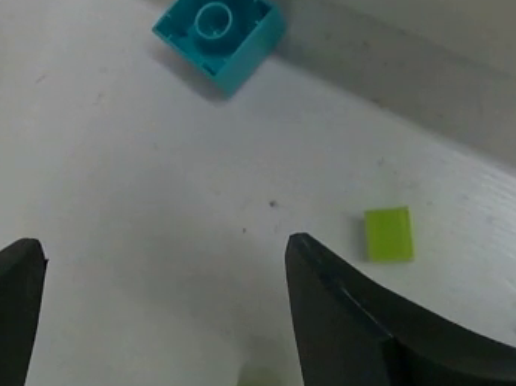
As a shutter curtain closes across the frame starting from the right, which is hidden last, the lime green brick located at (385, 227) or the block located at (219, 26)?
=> the block
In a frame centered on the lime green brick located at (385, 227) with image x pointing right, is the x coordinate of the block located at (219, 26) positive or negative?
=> negative
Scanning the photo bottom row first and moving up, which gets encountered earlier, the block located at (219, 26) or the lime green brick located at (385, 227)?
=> the lime green brick
